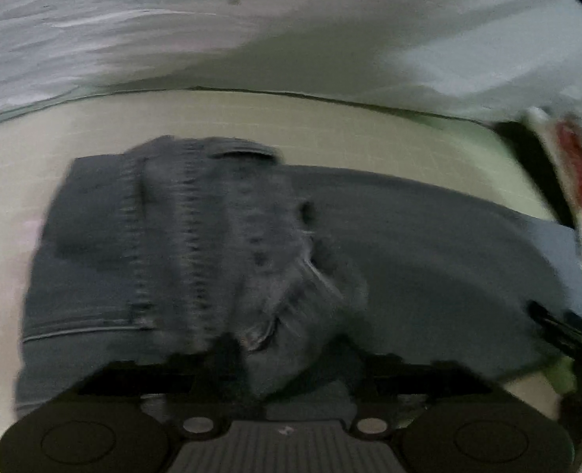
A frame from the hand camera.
> What depth would a depth sensor at the camera report for the spot at pixel (510, 111)? [millimeters]
448 mm.
> Can you tell if the spot at pixel (508, 139) is more than 300 mm away from the camera? Answer yes or no.
Yes.
> I'm trying to figure out how much farther back the spot at pixel (167, 25) is than the spot at pixel (241, 201). Any idea? [millimeters]
112 mm.
> Depth of the spot at pixel (141, 152) minus depth of the spot at pixel (196, 285)? [millimeters]
27 mm.
